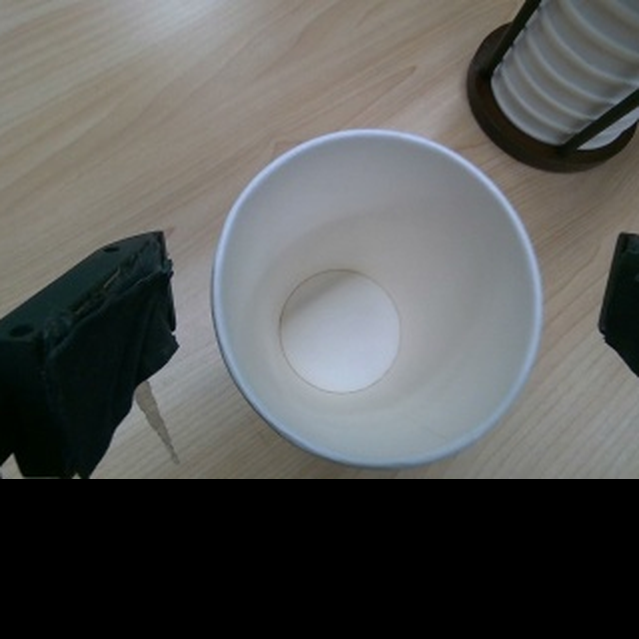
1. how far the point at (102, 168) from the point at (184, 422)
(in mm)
About 136 millimeters, straight-line.
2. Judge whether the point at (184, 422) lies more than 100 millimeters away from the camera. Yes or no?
yes
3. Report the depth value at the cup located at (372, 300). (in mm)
It's roughly 218 millimeters from the lens.
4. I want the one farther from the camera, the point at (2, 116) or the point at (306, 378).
That's the point at (2, 116).
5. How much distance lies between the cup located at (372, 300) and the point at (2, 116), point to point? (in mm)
About 219 millimeters, straight-line.
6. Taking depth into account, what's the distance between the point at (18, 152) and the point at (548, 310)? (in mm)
Straight line: 290 millimeters.
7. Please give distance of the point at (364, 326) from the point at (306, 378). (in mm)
Close to 37 millimeters.
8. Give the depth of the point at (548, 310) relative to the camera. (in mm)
Roughly 223 millimeters.
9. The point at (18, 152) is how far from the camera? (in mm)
Estimated at 233 millimeters.
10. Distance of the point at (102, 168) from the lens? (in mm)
It's 233 millimeters away.
